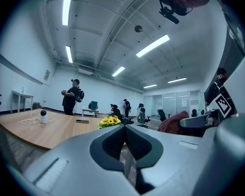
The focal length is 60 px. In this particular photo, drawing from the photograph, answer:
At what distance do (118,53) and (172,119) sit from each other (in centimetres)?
354.6

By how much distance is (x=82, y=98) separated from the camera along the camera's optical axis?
185.0 centimetres

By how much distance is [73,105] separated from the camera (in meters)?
1.62

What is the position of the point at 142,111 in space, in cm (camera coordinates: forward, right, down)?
(263.7, 90.8, 60.9)

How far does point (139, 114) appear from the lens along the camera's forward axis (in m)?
2.69

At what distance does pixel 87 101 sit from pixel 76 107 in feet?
2.99

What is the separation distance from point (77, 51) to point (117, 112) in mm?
3763

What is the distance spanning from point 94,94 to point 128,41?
380.8cm

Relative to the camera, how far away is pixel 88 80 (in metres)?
3.93

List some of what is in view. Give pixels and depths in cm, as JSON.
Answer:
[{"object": "potted plant", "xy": [109, 120], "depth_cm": 42.9}]

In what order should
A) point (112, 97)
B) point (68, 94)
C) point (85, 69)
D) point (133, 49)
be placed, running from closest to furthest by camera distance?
point (68, 94)
point (133, 49)
point (85, 69)
point (112, 97)

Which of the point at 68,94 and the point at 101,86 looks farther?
the point at 101,86

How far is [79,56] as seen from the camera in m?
2.72

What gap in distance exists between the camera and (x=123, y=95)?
532.0cm

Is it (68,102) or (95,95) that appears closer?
(68,102)

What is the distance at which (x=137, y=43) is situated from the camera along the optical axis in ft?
6.61

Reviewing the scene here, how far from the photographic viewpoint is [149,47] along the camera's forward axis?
4.741 feet

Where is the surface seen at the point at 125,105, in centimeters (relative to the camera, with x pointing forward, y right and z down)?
(517.4, 27.5, 69.5)
